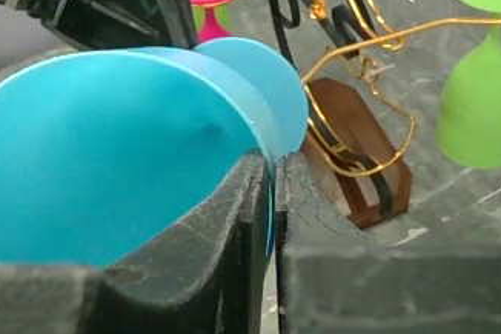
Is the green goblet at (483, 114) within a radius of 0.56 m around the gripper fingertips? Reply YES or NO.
YES.
